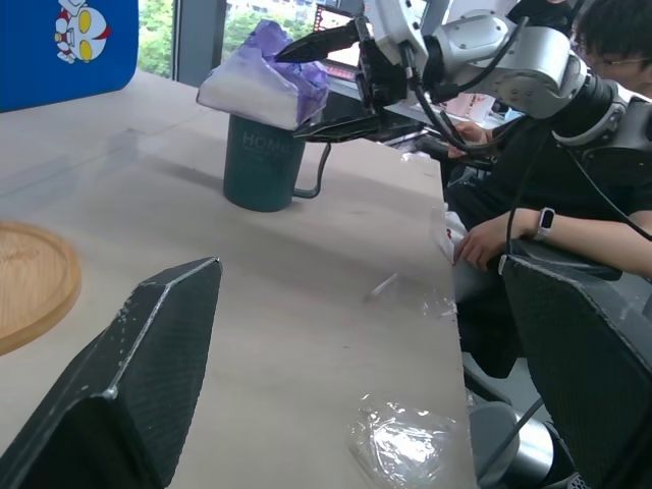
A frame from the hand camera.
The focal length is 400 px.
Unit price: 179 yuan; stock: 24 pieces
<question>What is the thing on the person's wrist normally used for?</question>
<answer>It is normally used for telling the time.</answer>
<question>distance from camera to the mug near column 263, row 163?</question>
<answer>Roughly 37.8 cm</answer>
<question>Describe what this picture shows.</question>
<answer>A robot arm reaches toward a purple and white packet on top of a dark green mug on a table, with a person sitting nearby and black gripper fingers in the foreground.</answer>
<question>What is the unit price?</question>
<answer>The unit price is 179 yuan.</answer>
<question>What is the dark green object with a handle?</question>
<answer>A mug.</answer>
<question>Tell me the distance from the viewpoint to the spot at column 257, row 180.</question>
<answer>Roughly 38.7 cm</answer>
<question>Give me the depth of the purple packet near column 266, row 84.</question>
<answer>Roughly 33.7 cm</answer>
